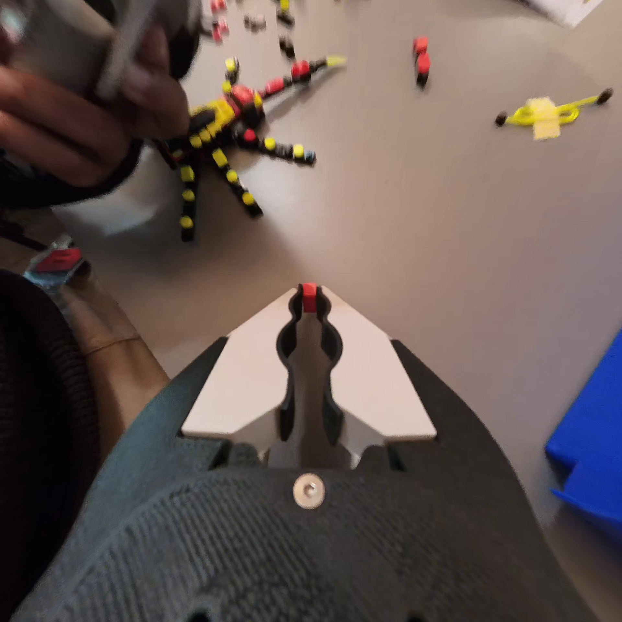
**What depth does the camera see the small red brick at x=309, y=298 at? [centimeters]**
14.5 cm

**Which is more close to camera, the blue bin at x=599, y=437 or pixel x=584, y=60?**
The blue bin at x=599, y=437

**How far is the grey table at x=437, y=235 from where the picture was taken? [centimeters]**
17.4 cm

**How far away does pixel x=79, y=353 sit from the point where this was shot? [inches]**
8.3 in

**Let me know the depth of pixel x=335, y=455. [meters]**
0.149 m

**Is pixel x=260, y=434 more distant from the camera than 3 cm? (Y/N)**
Y

